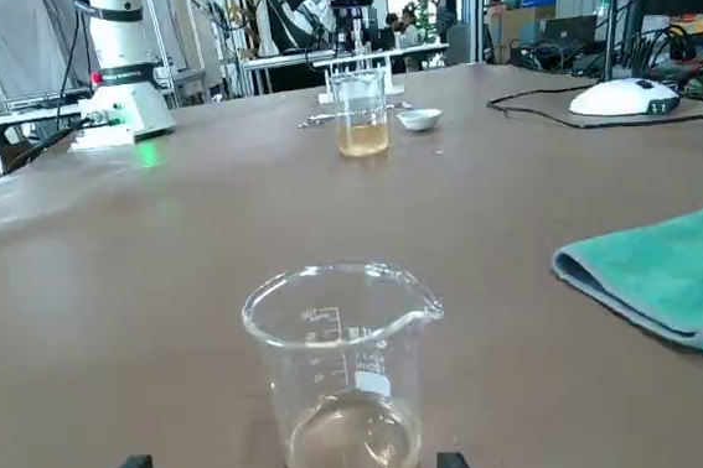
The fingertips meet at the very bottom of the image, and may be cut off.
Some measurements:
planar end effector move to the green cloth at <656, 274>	Right by 188 millimeters / up by 50 millimeters
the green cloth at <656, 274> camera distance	260 millimeters
